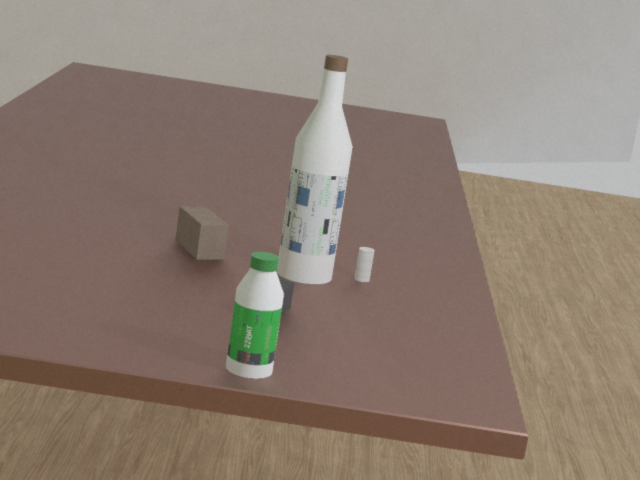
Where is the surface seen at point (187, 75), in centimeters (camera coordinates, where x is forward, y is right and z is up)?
(542.0, -52.6, 65.4)

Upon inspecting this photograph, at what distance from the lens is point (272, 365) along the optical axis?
1.485 meters

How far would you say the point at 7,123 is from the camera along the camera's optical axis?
8.201 feet

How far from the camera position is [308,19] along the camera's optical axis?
5.679 meters

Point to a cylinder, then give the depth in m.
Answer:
(364, 264), 1.865 m

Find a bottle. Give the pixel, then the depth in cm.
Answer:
(256,319), 145.1 cm

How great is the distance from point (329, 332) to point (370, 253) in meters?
0.239

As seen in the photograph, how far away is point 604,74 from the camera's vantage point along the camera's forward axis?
6.830 meters

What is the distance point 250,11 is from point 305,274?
3.812 m

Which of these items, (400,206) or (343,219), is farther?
(400,206)

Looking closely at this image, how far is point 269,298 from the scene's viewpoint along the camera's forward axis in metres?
1.448

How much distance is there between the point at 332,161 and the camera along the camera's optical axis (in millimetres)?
1785

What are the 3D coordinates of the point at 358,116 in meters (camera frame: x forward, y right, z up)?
(3.115, 0.088, 0.282)

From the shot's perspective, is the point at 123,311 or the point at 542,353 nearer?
the point at 123,311

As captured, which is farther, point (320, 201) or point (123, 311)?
point (320, 201)

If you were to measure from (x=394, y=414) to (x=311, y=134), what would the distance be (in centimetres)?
48.5

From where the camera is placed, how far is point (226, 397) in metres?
1.435

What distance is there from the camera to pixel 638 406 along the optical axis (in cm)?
363.3

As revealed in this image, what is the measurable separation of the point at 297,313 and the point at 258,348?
0.244 metres
